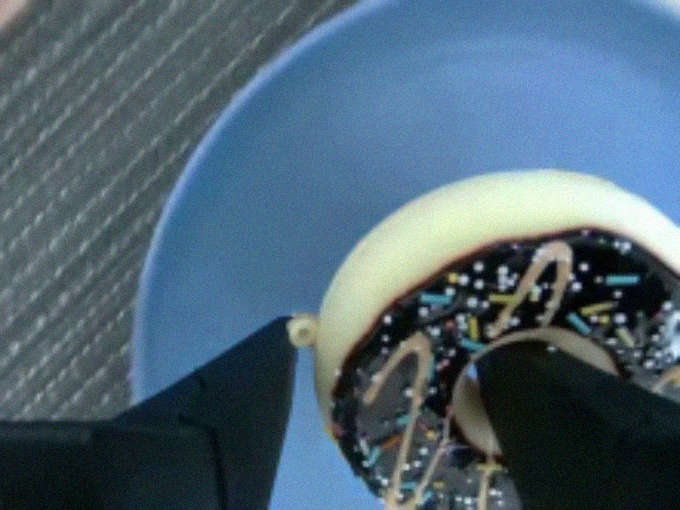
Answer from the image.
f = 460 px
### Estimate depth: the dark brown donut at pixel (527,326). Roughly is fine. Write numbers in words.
eight centimetres

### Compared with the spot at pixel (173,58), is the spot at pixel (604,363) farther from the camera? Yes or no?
no

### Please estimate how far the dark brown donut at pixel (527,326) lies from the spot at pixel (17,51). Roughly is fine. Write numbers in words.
fifteen centimetres

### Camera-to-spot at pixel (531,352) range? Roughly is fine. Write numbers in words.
eight centimetres

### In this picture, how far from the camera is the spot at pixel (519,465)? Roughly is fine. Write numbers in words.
eight centimetres

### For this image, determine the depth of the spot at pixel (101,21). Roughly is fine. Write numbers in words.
thirteen centimetres

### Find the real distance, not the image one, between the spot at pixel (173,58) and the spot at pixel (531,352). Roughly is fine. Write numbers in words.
twelve centimetres

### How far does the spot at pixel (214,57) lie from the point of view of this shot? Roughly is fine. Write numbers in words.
fourteen centimetres

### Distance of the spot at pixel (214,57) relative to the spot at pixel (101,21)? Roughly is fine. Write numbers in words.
three centimetres

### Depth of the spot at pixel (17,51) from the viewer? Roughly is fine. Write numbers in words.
thirteen centimetres

